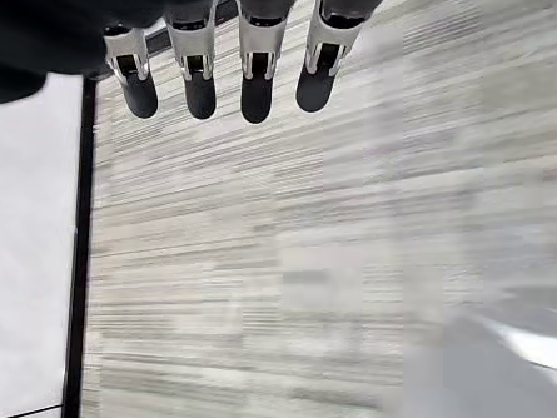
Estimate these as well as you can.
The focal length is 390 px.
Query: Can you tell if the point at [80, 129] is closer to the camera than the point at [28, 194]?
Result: no
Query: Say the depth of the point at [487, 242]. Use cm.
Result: 58.7 centimetres
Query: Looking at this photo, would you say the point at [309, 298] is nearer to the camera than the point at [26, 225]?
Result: yes
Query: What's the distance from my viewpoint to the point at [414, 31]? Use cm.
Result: 68.6 centimetres
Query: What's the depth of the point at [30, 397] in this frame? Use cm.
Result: 72.0 centimetres
